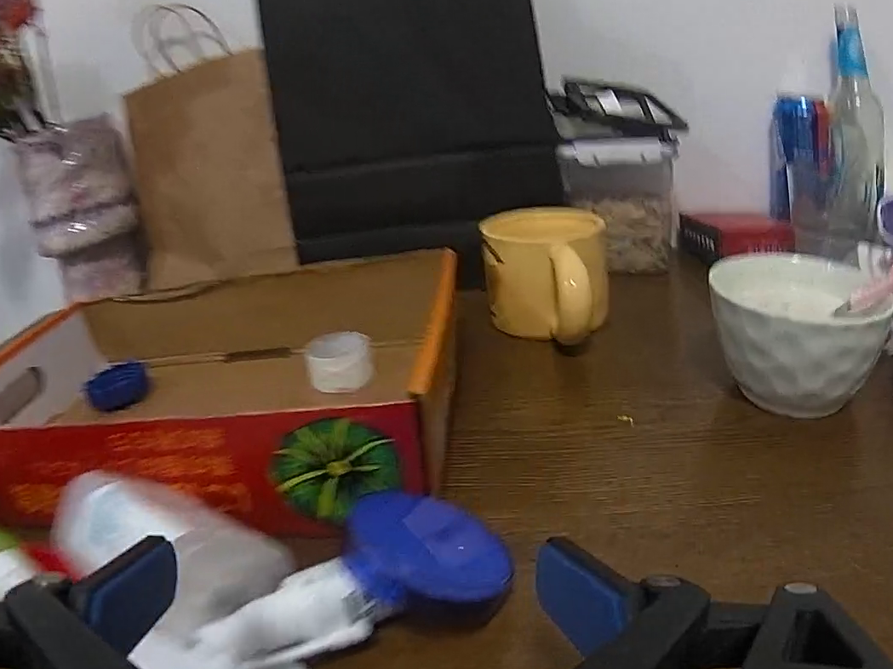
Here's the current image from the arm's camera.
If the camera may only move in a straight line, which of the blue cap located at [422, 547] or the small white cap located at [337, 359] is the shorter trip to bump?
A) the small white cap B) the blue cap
B

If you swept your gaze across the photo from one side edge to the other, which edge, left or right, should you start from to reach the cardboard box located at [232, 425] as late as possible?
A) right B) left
A

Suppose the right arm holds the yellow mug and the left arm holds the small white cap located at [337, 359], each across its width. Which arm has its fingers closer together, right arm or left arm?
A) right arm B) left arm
B

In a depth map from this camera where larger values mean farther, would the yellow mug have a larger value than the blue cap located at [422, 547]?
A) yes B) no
A

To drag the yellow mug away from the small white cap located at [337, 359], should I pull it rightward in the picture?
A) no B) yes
B

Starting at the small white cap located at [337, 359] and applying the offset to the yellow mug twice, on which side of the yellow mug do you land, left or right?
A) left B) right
B

